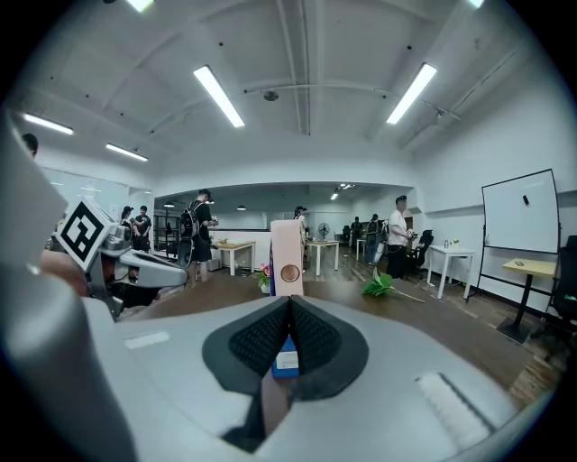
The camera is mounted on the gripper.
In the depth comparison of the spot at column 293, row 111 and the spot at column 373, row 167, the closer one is the spot at column 293, row 111.
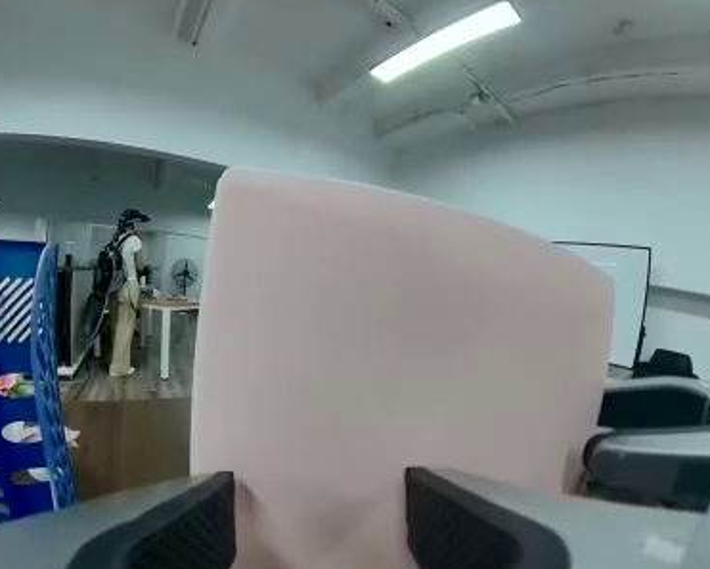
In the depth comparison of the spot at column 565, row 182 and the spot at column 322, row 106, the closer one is the spot at column 565, row 182.
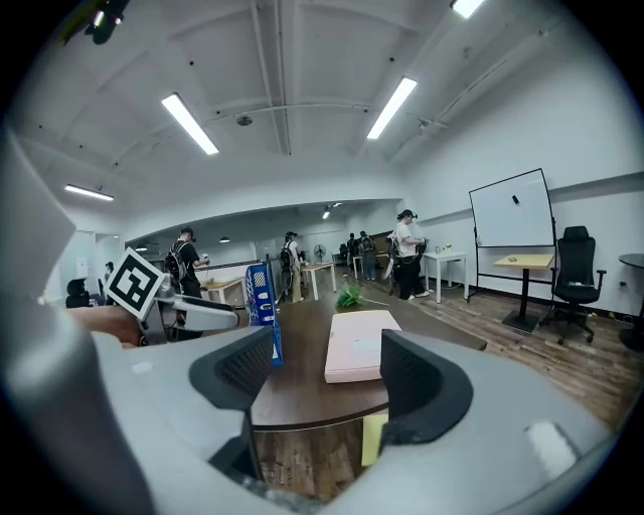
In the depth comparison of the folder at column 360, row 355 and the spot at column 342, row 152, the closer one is the folder at column 360, row 355.
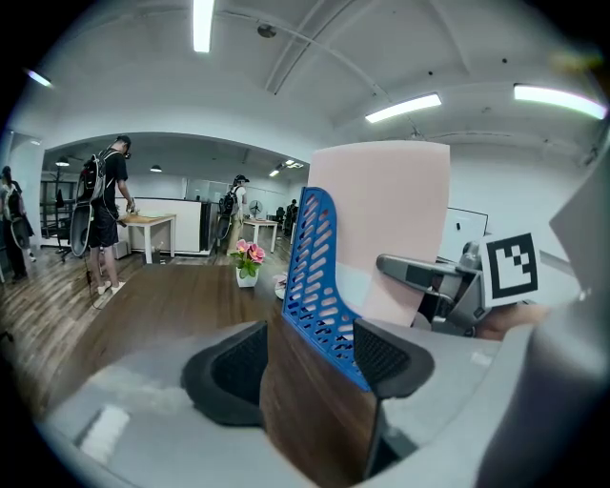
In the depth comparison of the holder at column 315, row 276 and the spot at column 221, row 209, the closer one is the holder at column 315, row 276.
